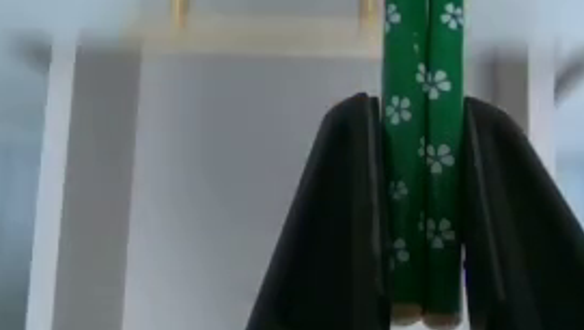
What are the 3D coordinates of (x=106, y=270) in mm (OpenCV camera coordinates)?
(-153, 88, 612)

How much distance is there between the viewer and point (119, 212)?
0.63m

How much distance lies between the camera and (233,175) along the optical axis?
0.64 meters

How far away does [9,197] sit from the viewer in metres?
1.01

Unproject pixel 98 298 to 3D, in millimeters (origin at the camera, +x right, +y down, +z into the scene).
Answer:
(-157, 109, 602)

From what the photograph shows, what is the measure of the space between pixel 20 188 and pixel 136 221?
43.4cm

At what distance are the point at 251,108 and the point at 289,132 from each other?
4.1 centimetres

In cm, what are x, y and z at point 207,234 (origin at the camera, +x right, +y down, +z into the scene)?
(-7.2, 6.1, 63.9)

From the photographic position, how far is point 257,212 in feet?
2.08

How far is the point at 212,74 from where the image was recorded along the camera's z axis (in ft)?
2.09

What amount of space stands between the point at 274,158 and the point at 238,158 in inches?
1.30

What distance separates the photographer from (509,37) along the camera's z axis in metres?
0.39

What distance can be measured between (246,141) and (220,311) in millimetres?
152

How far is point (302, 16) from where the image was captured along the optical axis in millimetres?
347

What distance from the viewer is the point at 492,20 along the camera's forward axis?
0.36 metres

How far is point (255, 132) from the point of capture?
0.64 metres
